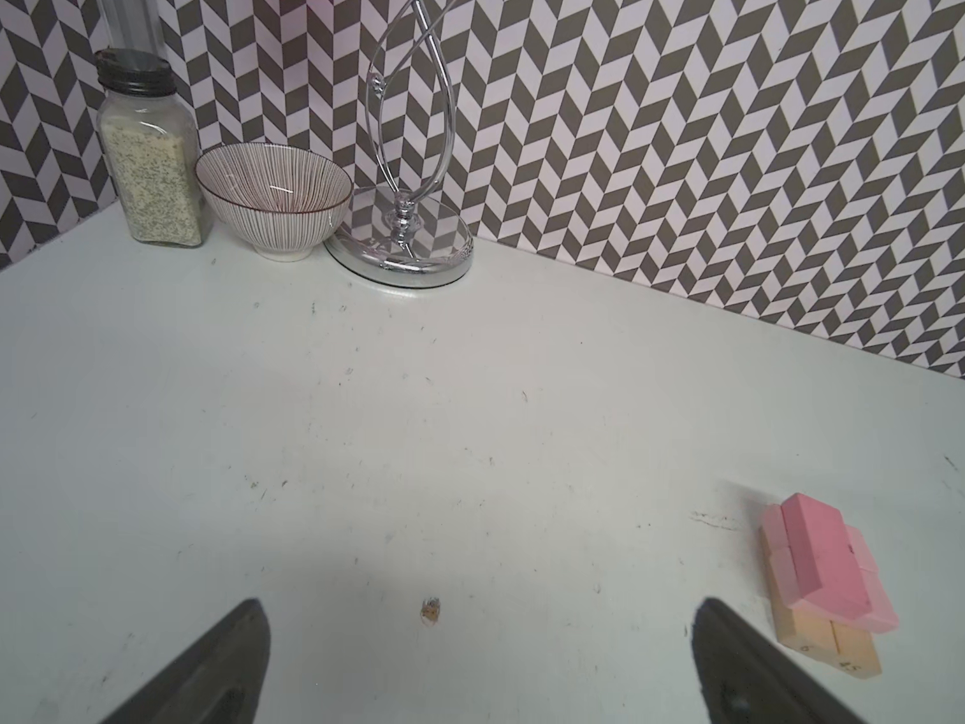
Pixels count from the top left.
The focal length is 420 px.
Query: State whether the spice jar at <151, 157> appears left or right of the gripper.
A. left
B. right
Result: A
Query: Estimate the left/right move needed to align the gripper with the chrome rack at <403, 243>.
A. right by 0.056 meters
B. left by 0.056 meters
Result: B
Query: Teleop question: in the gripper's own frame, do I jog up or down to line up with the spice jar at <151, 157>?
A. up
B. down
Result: A
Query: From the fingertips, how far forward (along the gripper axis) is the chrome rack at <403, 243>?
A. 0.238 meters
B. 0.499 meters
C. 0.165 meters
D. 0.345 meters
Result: D
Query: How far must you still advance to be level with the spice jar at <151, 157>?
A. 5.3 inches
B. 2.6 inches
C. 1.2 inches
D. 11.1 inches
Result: D
